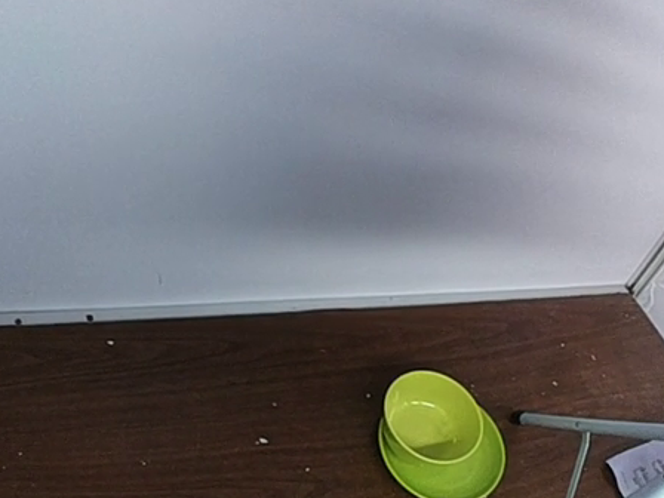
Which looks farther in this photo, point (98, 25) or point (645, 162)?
point (645, 162)

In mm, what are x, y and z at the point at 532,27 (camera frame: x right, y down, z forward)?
(213, -246, 479)

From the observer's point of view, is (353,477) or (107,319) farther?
(107,319)

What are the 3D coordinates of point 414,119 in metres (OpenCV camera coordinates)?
(0.088, -0.143, 0.531)

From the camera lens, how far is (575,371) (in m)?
0.66

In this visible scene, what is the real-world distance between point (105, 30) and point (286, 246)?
1.075 ft

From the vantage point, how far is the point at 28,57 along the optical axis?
1.225 ft

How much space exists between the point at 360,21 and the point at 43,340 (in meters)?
0.49

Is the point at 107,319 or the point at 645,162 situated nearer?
the point at 107,319

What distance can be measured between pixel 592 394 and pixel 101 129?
70.9 centimetres

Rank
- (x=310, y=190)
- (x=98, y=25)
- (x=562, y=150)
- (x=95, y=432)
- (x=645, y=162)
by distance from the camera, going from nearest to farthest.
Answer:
(x=98, y=25) < (x=95, y=432) < (x=310, y=190) < (x=562, y=150) < (x=645, y=162)

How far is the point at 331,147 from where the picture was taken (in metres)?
0.53

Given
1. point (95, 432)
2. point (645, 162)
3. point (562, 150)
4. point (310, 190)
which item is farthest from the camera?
point (645, 162)

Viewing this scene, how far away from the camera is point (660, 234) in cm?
81.3

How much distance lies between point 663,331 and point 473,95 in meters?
0.68

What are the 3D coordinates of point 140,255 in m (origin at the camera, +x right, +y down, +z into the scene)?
(-0.224, 0.005, 0.556)

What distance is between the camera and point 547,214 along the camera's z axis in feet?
2.26

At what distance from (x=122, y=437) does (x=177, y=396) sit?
7.8cm

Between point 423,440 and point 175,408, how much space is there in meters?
0.27

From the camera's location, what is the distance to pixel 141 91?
43.2 centimetres

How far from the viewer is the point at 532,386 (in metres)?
0.62

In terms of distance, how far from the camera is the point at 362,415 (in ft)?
1.77

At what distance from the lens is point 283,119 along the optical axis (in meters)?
0.49
